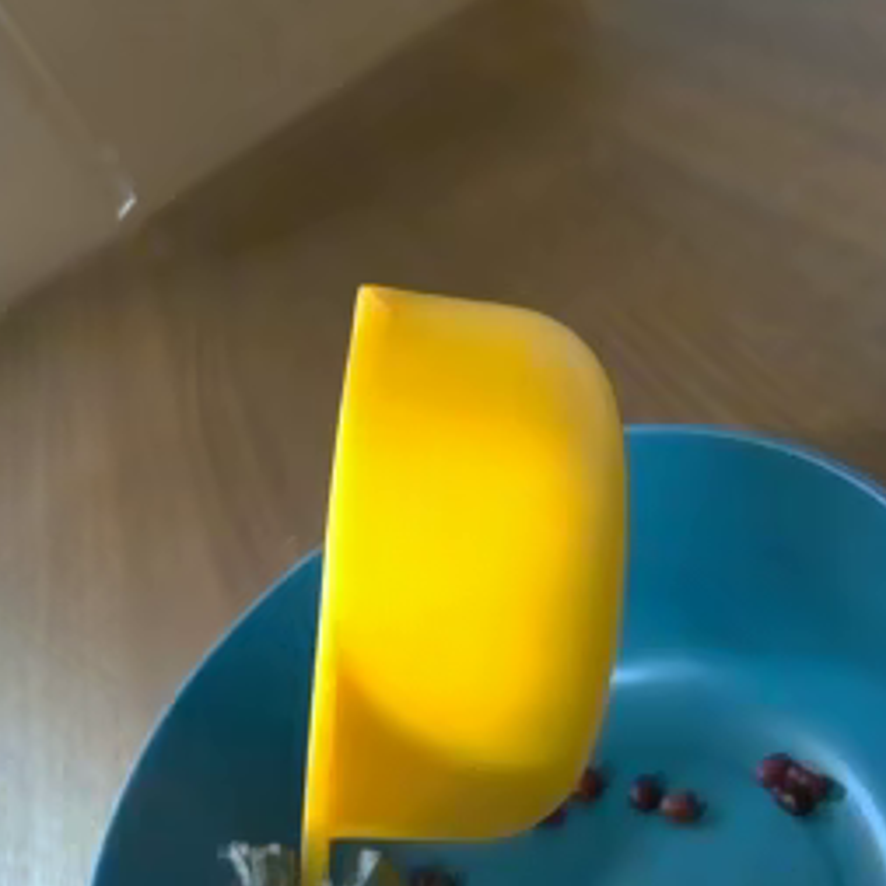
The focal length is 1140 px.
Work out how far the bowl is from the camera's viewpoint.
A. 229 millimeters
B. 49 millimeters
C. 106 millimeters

A

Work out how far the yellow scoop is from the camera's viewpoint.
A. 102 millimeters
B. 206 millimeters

A

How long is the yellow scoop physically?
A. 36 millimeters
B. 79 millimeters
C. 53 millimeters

C

